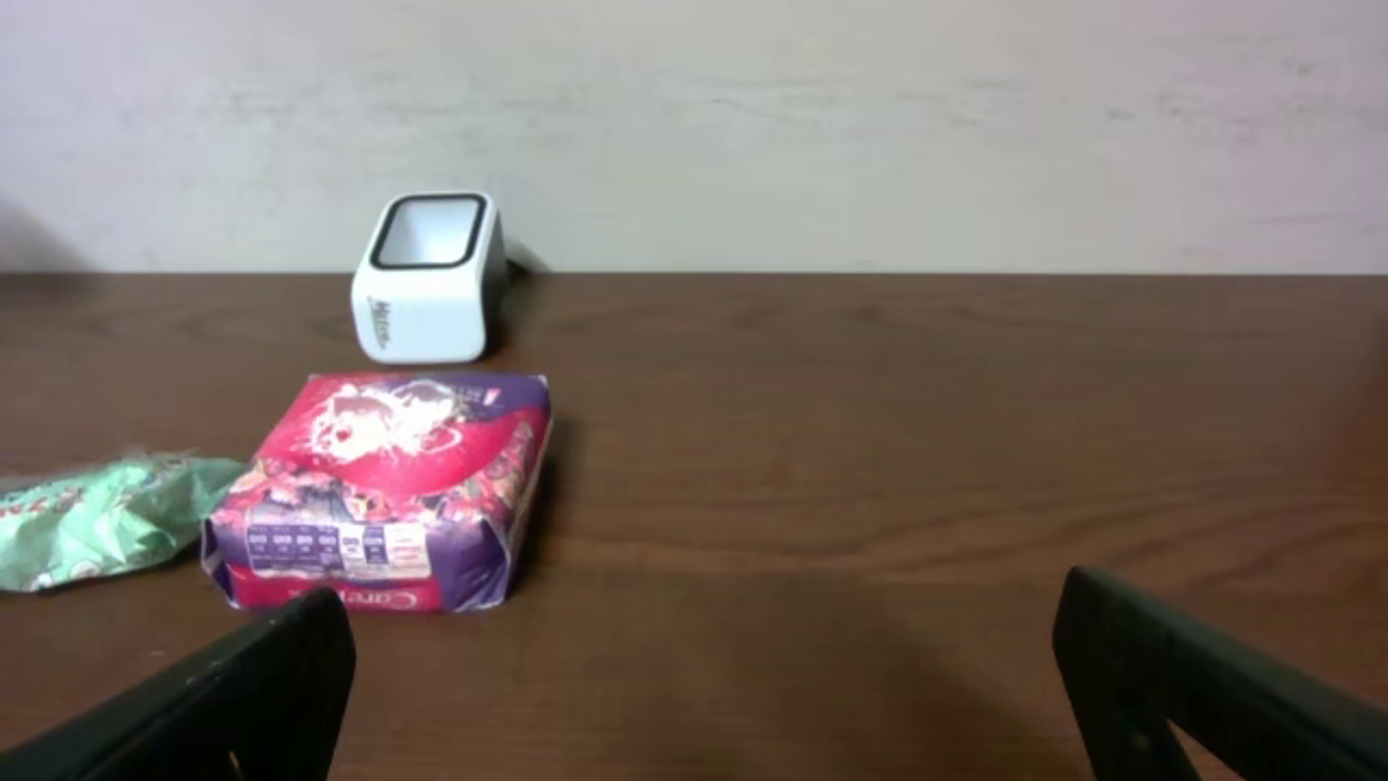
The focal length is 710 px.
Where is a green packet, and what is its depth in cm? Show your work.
Location: (103, 521)
Opposite edges: (108, 464), (130, 571)
Apparent size = √((130 - 108)² + (571 - 464)²) = 109 px
Real size ≈ 5.1 cm
Distance from the camera = focal length · real size / apparent size = 710 · 5.1 / 109 = 33.2 cm
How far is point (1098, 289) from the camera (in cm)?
55.1
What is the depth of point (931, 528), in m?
0.334
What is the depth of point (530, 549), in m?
0.332
